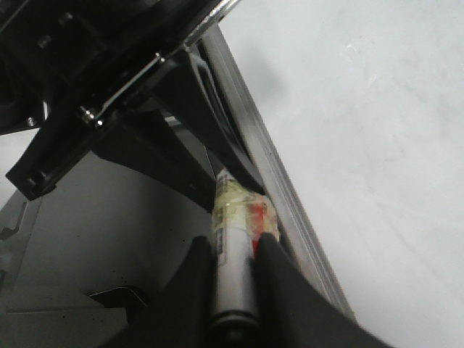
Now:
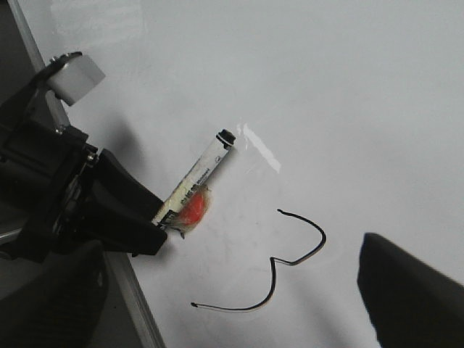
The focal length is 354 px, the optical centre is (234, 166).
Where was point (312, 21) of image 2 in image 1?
out of view
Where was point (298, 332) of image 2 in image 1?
out of view
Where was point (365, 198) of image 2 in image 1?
out of view
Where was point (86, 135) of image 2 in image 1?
moved
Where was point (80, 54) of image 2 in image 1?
moved
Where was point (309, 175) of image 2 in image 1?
out of view
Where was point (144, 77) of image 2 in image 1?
out of view
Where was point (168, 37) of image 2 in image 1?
out of view
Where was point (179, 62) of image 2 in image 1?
out of view
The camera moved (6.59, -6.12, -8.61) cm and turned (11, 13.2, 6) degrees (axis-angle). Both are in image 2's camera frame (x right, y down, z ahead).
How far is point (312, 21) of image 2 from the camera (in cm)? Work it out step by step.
Match in image 1: out of view, so can't triangulate
Depth by eye ≈ 30.2 cm
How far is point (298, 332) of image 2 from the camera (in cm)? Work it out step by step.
Match in image 1: out of view, so can't triangulate
Depth by eye ≈ 24.1 cm
